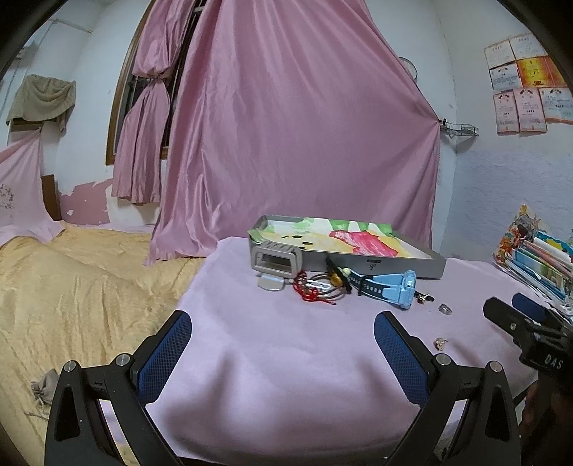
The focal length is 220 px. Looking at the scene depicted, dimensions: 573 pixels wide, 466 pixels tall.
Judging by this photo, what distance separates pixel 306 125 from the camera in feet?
3.313

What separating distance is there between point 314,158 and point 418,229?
764mm

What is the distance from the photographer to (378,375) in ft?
0.488

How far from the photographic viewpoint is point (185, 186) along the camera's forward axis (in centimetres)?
97.6

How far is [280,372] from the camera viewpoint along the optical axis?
0.151 meters

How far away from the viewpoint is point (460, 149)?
1.037m

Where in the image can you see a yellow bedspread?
[72,287]

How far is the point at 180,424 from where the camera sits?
0.094 meters

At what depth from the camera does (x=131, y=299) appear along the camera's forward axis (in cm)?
58.6

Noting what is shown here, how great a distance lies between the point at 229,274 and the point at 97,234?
1609 millimetres

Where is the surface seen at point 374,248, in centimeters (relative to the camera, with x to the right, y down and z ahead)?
(20.4, -0.3, 46.4)

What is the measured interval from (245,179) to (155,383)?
1065mm

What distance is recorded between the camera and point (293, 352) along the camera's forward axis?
17.3cm

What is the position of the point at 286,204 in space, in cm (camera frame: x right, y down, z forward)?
(1.7, -23.1, 110.1)

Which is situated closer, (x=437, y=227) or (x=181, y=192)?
(x=181, y=192)

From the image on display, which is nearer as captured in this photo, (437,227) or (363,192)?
(363,192)

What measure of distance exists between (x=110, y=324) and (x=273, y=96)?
3.979 feet

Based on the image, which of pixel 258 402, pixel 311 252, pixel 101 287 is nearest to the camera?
pixel 258 402
